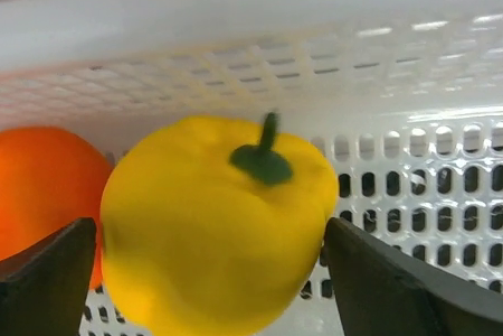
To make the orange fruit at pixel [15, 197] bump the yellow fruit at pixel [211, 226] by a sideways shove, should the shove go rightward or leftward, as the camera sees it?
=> Rightward
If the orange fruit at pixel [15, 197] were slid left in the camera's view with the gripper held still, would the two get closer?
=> No
